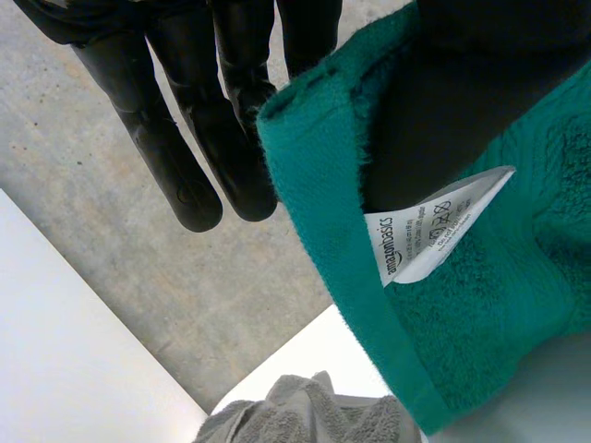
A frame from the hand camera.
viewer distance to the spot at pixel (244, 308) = 25.3 inches
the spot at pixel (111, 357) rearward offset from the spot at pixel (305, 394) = 8.0 inches
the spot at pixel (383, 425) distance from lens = 10.2 inches
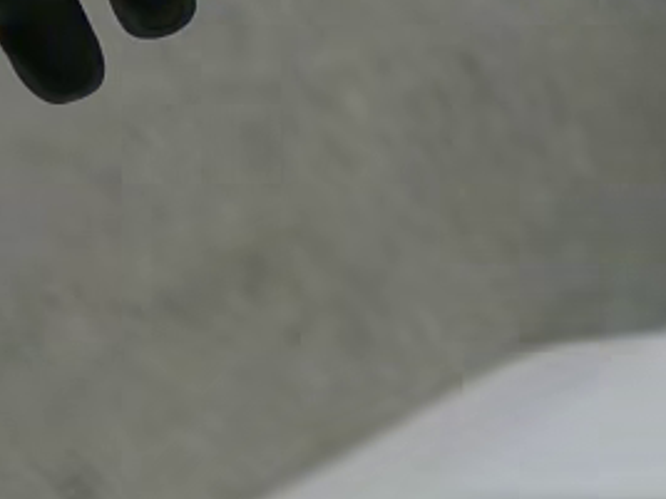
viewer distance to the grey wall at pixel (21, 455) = 24.9 inches
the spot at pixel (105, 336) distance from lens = 26.7 inches
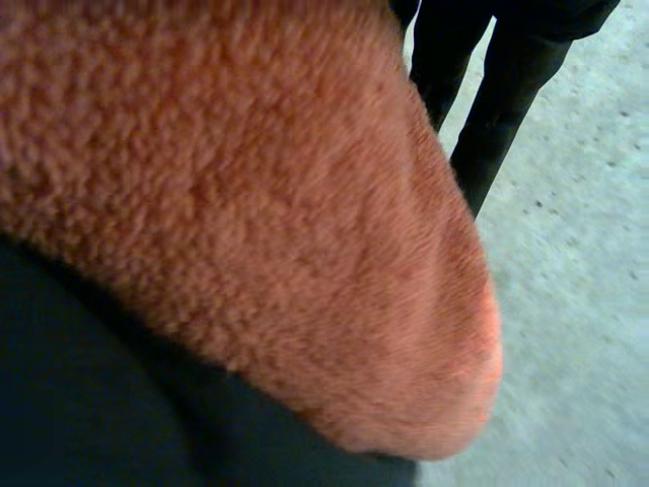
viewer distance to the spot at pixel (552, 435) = 18.2 inches
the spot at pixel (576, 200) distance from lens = 20.0 inches
